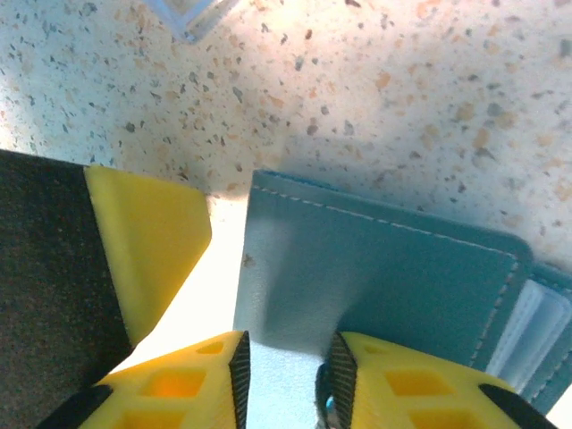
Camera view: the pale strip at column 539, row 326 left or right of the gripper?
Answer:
Right
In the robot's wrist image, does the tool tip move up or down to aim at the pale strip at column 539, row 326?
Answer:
Up
